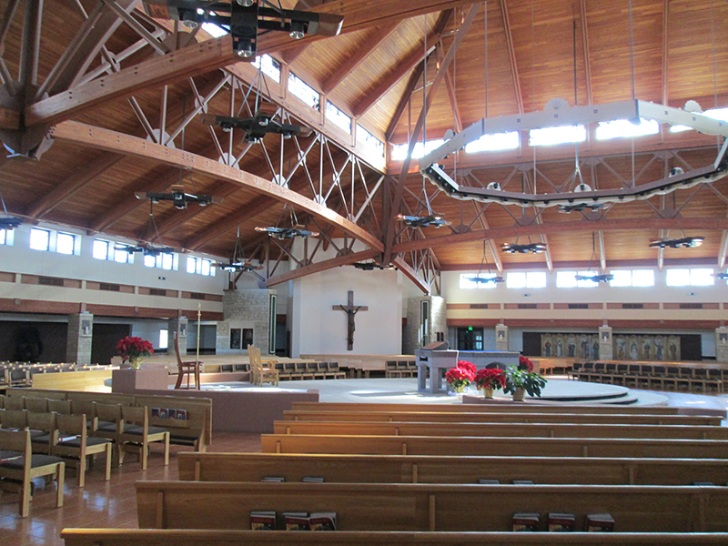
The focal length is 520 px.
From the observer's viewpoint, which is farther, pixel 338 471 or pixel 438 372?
pixel 438 372

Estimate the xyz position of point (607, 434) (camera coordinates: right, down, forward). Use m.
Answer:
(2.15, 1.43, 4.57)

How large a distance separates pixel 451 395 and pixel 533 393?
304 centimetres

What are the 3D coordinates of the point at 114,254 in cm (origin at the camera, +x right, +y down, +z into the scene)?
(-875, -65, 1806)

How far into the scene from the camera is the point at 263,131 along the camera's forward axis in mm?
8148

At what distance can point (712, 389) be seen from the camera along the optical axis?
54.3ft

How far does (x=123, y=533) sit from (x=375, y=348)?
20181 mm

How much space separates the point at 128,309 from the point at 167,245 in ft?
9.07

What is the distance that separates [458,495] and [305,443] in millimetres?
1513

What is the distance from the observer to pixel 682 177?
22.8 feet

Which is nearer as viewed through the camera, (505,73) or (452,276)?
(505,73)

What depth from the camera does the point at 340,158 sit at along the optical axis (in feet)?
57.2

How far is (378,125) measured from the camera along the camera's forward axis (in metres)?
17.1

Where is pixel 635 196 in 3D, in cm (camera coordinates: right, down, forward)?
(400, -113, 759)

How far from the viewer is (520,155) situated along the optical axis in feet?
53.2

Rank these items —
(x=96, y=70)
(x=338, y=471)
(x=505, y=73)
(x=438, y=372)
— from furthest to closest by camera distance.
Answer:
(x=505, y=73) → (x=438, y=372) → (x=96, y=70) → (x=338, y=471)

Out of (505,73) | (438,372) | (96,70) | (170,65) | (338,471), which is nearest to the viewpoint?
(338,471)

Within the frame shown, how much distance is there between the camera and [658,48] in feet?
45.1

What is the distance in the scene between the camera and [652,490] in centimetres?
256

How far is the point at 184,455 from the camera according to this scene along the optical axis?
318cm

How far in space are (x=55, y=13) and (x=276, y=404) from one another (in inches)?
324

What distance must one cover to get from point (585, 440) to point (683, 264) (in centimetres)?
2151

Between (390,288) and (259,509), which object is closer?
(259,509)
